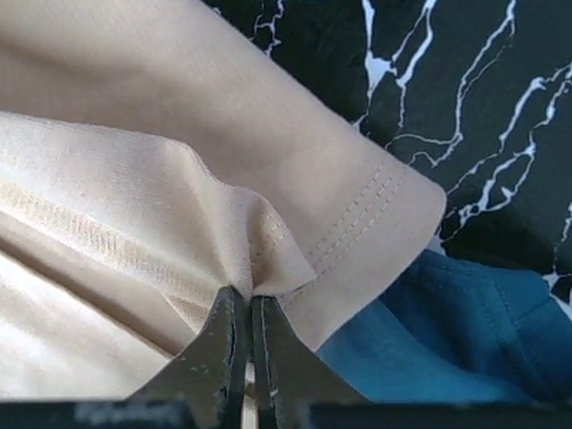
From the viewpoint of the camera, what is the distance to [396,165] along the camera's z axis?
175mm

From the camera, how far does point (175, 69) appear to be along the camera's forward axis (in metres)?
0.163

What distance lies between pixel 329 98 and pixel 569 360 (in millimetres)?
114

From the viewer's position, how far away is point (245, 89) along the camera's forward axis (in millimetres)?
166

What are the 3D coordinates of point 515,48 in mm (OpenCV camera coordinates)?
(70, -51, 176)

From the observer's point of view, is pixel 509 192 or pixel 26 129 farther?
pixel 509 192

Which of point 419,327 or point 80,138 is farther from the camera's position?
point 419,327

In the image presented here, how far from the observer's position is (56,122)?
0.512ft

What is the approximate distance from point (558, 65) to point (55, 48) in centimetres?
15.3

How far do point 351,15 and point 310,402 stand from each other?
12.5 cm

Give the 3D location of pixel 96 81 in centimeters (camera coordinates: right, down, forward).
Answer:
(-5.6, -3.9, 16.4)

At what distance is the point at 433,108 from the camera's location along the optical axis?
0.181 m

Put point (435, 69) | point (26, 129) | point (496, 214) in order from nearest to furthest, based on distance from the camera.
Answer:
point (26, 129) < point (435, 69) < point (496, 214)

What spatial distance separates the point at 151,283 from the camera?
16.6cm

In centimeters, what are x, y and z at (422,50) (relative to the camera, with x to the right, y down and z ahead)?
(4.1, -4.9, 17.3)

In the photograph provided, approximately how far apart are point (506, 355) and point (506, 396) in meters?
0.015

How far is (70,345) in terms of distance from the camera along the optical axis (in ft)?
0.645

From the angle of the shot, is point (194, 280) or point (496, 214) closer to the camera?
point (194, 280)

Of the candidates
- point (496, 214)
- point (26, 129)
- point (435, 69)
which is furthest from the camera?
point (496, 214)

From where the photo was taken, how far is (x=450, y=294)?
177 mm

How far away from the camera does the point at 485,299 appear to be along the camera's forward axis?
6.90 inches

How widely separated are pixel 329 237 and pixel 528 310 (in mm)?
68

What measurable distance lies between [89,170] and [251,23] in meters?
0.063
